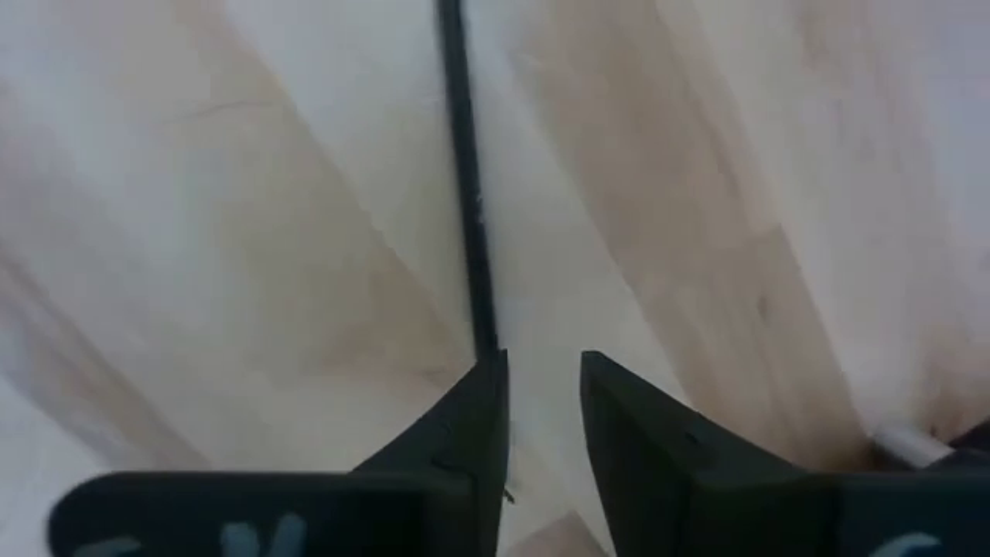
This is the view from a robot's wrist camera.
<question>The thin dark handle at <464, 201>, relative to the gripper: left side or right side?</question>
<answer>left</answer>
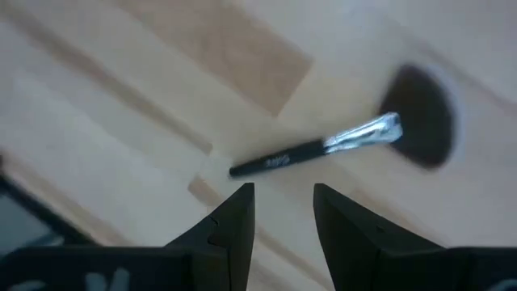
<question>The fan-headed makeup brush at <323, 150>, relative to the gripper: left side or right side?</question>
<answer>right</answer>
